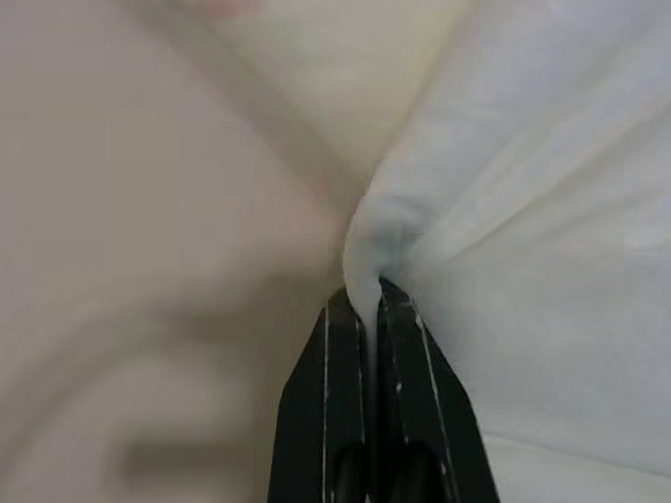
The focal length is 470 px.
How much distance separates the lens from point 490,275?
0.100 m

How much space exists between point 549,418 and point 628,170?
54mm

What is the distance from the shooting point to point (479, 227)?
0.098m

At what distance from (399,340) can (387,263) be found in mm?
19

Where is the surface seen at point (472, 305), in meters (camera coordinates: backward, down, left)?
(-0.099, 0.011, -0.029)

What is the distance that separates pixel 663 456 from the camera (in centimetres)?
9.6

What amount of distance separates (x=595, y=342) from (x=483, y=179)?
0.138 ft

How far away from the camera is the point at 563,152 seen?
0.314ft

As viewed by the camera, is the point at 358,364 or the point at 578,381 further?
the point at 578,381

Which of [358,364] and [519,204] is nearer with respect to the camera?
[358,364]

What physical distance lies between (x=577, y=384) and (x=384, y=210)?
0.180 feet

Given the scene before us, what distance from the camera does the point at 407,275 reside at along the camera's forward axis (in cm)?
9.7

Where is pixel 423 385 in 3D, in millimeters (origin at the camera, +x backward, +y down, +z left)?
(-71, 20, -13)

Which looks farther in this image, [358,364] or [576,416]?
[576,416]

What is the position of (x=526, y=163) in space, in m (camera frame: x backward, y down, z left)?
(-0.095, -0.018, -0.039)

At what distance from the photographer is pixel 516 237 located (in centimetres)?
9.9

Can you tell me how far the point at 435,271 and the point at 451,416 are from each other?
3.6cm

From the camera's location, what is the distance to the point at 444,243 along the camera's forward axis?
0.097 metres

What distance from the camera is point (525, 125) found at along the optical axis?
0.301 feet

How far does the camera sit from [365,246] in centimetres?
9.0
